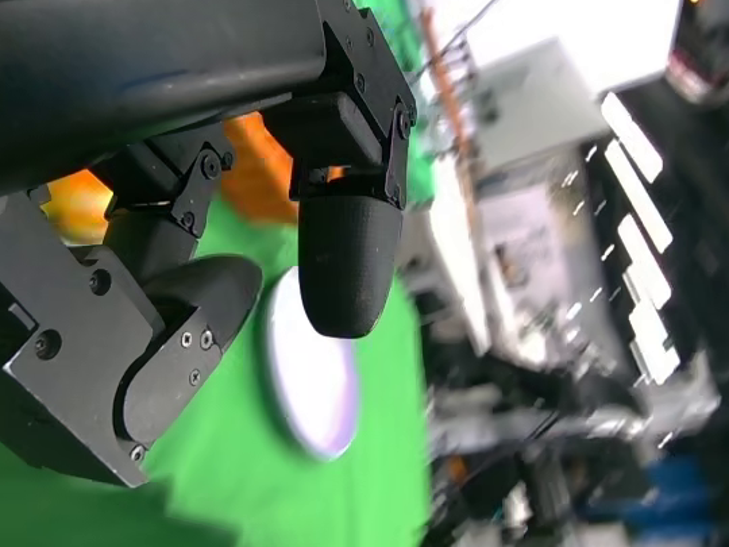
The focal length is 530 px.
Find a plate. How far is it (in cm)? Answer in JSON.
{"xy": [317, 372], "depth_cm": 57.7}
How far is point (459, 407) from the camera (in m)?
2.804
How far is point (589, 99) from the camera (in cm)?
142.8
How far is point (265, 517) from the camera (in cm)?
43.0
